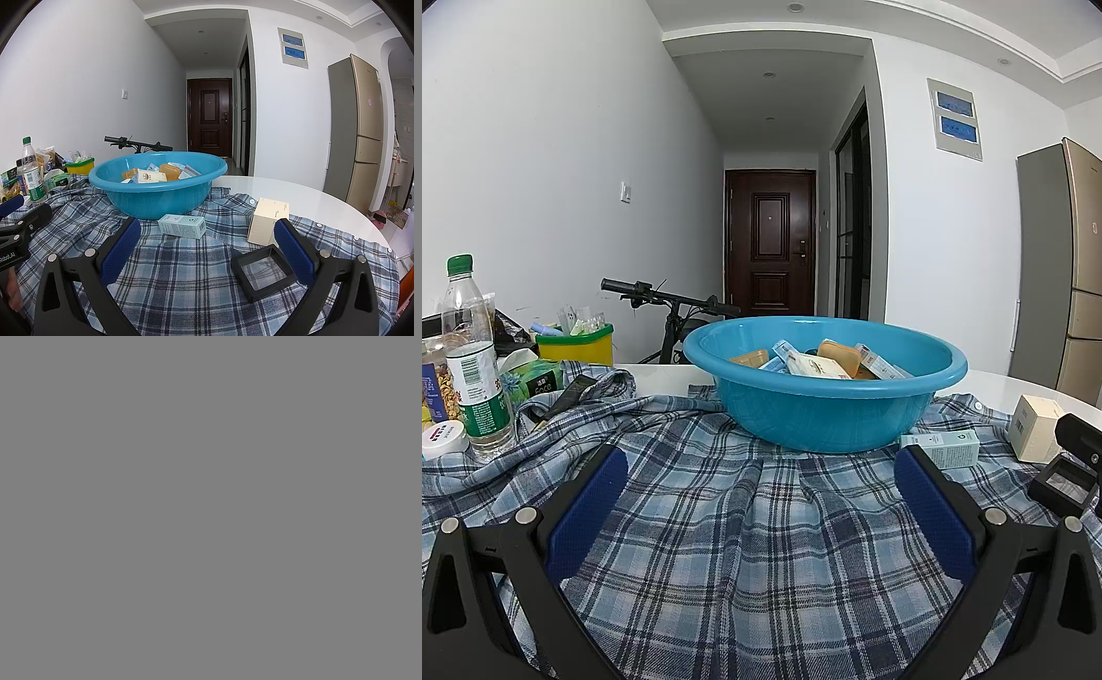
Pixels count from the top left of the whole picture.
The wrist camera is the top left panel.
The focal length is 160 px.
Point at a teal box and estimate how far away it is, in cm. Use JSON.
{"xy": [183, 226], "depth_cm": 24.1}
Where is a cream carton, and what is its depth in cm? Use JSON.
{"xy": [267, 222], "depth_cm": 21.4}
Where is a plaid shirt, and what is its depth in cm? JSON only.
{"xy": [181, 279], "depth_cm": 17.1}
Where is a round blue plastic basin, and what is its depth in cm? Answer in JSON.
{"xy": [155, 199], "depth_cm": 26.1}
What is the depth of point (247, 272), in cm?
17.5
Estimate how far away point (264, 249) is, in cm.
19.3
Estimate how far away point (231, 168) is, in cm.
340.5
